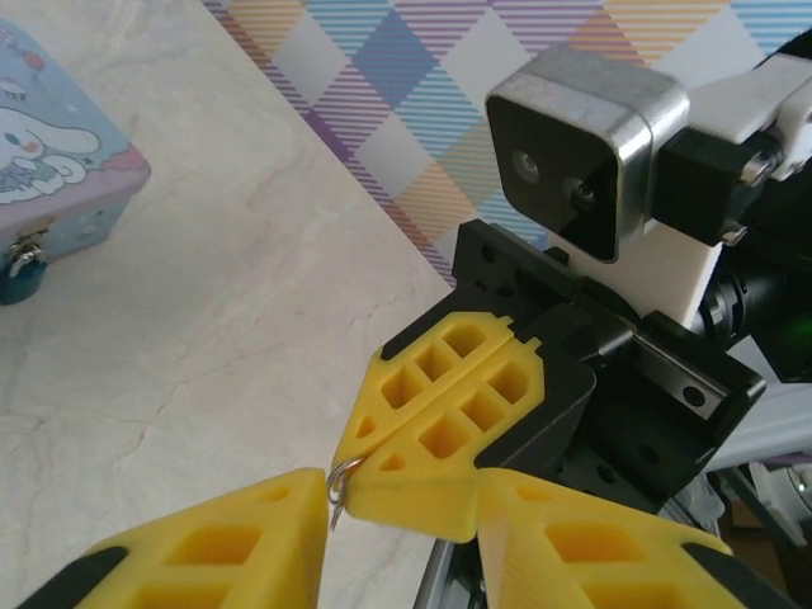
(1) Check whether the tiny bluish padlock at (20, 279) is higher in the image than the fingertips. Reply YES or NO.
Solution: YES
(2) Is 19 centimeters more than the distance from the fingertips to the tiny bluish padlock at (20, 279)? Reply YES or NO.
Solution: NO
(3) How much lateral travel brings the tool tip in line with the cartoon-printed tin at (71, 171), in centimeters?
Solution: left: 19.2
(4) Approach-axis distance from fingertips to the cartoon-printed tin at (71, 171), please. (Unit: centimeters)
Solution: 22.6
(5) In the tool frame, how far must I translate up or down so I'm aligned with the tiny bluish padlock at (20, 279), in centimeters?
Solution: down: 4.0
